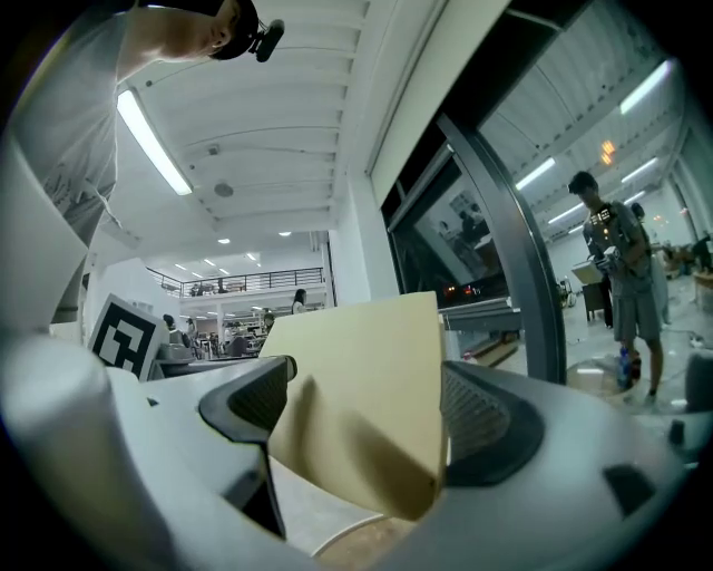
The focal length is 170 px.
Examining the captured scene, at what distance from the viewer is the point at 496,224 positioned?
0.505 metres

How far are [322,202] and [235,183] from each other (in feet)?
3.904

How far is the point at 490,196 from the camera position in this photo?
0.500m

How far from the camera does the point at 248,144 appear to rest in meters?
1.144

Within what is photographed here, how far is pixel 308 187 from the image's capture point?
76.67 inches

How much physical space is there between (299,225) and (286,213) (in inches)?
10.95

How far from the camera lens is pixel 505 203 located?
0.452 m

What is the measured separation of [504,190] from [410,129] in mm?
703

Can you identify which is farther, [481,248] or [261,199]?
[261,199]

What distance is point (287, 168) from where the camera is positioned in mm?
1581

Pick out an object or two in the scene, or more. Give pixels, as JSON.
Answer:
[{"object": "book", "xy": [368, 347]}]

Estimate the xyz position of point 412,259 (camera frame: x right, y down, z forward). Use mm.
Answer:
(362, -165, 1183)

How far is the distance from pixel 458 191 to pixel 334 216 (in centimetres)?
201.6

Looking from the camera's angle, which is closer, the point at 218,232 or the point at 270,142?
the point at 270,142

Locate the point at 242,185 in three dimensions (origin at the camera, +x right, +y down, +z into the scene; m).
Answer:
(-1.448, -1.158, 1.593)

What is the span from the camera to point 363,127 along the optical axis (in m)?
1.050

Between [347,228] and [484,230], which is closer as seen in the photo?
[484,230]

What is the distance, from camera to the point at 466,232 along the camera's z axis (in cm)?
70.4
